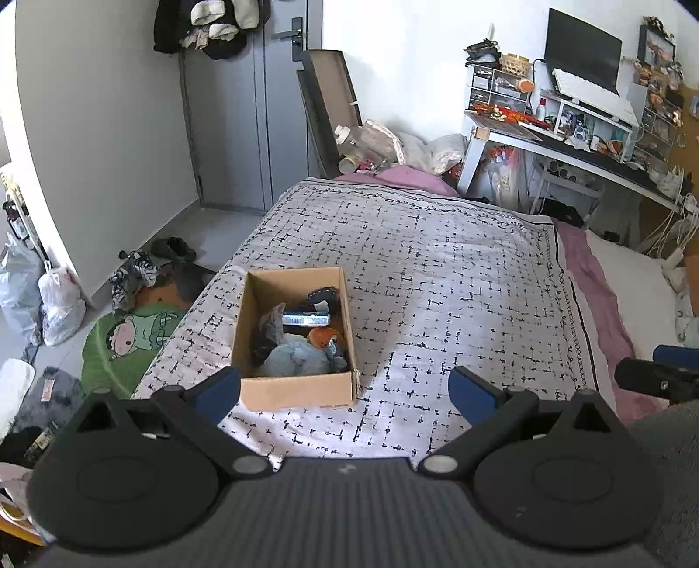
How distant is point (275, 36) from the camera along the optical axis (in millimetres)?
1071

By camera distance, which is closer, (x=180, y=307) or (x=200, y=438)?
(x=200, y=438)

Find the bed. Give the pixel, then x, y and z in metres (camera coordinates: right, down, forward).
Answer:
(459, 280), at (0.225, -0.023, 0.618)

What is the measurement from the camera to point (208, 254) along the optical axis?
146.6 cm

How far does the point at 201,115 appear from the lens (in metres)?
1.427

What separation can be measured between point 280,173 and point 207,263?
577 millimetres

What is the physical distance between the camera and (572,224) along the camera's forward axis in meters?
1.123

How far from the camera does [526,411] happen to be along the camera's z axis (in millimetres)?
77

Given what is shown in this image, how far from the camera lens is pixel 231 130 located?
1.456 metres

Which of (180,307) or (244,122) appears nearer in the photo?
(180,307)

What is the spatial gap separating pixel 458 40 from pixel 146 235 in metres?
1.679

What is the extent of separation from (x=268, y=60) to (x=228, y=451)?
1.582m

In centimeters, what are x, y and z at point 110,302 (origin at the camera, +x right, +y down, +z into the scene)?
(-105.5, 4.7, 118.4)

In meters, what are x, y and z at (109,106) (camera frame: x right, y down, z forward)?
(-1.002, -0.787, 0.936)

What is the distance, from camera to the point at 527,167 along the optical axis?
3.606 ft

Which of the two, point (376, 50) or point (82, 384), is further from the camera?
point (376, 50)

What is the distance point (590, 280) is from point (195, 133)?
1.878 m

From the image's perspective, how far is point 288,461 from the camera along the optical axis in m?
0.060
